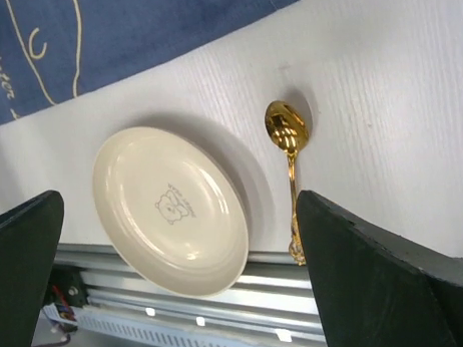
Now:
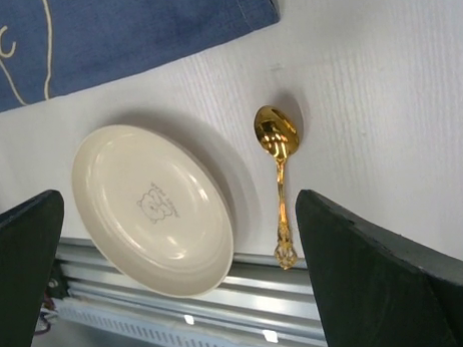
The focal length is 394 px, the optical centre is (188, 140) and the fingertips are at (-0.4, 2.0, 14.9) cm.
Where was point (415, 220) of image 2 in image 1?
[423, 210]
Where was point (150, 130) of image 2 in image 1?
[167, 131]
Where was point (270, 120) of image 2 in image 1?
[279, 114]
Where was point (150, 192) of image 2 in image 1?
[167, 193]
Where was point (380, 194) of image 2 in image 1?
[388, 184]
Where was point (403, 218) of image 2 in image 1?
[410, 209]
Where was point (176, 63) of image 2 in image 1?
[194, 61]
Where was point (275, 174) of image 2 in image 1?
[286, 169]
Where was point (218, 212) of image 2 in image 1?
[233, 210]
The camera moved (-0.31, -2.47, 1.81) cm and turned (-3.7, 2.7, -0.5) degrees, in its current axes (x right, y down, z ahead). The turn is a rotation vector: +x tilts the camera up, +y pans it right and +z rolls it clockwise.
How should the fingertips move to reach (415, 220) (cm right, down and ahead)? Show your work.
Match in image 1: (423, 210)
Lens distortion: small
With the camera's turn undone = (423, 210) rotated by (3.7, -2.7, 0.5) degrees = (396, 184)
Parallax in y = 184 - 220 = -36 px
Pixels from centre = 184 - 140 = 44 px
Depth = (focal length × move down - pixels from centre × move ahead) / parallax = (394 × (-2.47) - 44 × 1.81) / (-36) = (-973.18 - 79.64) / (-36) = -1052.82 / (-36) = 29.2 cm
Right of the camera ≈ 17.0 cm
Down from the camera ≈ 6.0 cm
Offset = (right, down, depth) - fingertips = (17.0, 6.0, 29.2) - (-0.4, 2.0, 14.9) = (17.4, 4.0, 14.3) cm
Would closing now pinch that exact spot? no
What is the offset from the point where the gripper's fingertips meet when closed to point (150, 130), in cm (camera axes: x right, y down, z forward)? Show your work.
Match in image 1: (167, 131)
Lens distortion: small
With the camera's turn undone = (167, 131) rotated by (3.7, -2.7, 0.5) degrees = (148, 105)
Parallax in y = 105 - 130 = -25 px
Pixels from centre = 105 - 140 = -35 px
Depth = (focal length × move down - pixels from centre × move ahead) / parallax = (394 × (-2.47) - (-35) × 1.81) / (-25) = (-973.18 - (-63.35)) / (-25) = -909.83 / (-25) = 36.4 cm
Right of the camera = (x - centre x) × depth / focal length = (150 - 188) × 36.4 / 394 = -3.5 cm
Down from the camera = (y - centre y) × depth / focal length = (130 - 140) × 36.4 / 394 = -0.9 cm
Offset = (right, down, depth) - fingertips = (-3.5, -0.9, 36.4) - (-0.4, 2.0, 14.9) = (-3.1, -2.9, 21.5) cm
Would closing now pinch that exact spot? no
